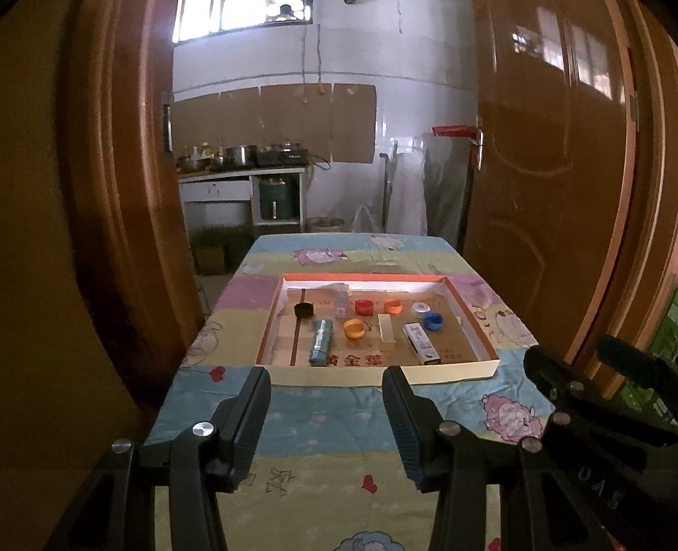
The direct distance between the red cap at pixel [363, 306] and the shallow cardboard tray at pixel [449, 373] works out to 17.3 centimeters.
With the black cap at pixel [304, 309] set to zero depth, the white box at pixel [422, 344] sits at -6.8 centimeters.
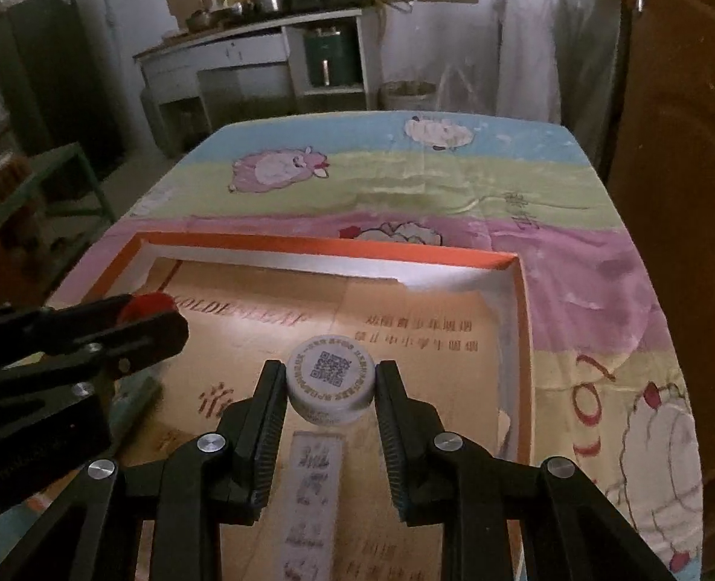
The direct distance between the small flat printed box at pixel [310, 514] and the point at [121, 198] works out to 220.4 centimeters.
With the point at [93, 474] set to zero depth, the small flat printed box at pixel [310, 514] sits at 8.2 centimeters.
